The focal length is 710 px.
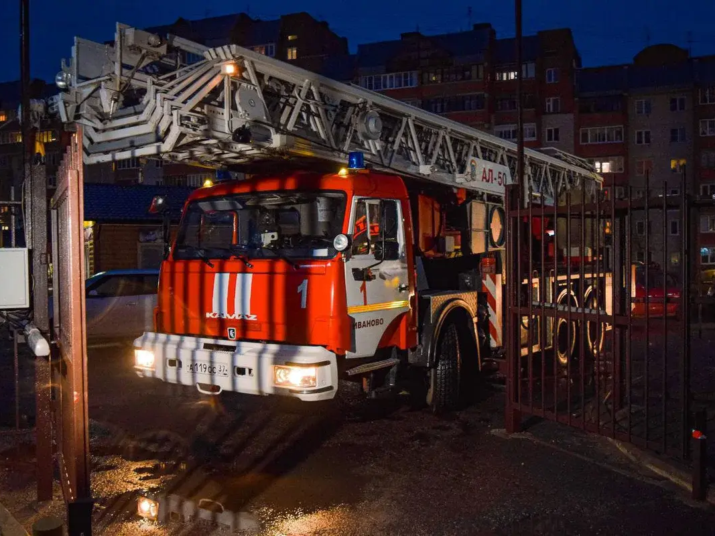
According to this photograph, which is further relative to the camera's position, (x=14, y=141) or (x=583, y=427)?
(x=14, y=141)

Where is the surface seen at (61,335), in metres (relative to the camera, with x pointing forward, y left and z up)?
(4.40, 1.86, -0.42)

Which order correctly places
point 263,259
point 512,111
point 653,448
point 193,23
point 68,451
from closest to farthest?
point 68,451 < point 653,448 < point 263,259 < point 512,111 < point 193,23

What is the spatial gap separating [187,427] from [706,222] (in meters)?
56.0

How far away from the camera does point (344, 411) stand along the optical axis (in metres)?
8.23

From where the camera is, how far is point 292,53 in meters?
63.7

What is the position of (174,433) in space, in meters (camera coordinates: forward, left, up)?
(7.14, 1.86, -1.69)

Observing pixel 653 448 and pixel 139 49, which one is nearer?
pixel 653 448

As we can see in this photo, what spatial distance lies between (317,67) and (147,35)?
187 feet

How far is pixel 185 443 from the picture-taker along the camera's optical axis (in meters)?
6.78

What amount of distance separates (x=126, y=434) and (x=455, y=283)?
14.2ft

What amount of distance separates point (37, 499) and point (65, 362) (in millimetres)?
1277

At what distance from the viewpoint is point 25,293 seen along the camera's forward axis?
16.6 feet

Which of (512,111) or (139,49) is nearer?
(139,49)

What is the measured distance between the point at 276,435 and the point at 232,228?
2188 mm

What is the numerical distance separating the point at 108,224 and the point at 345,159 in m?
17.7

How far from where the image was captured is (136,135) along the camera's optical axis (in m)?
7.12

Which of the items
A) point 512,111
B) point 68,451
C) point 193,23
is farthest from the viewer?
point 193,23

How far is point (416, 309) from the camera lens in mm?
7474

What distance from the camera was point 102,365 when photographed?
1157 cm

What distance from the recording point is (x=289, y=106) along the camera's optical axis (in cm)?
770

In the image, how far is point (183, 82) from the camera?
7.02 m

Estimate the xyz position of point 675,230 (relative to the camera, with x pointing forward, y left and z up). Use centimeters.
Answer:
(5457, -2425, 289)
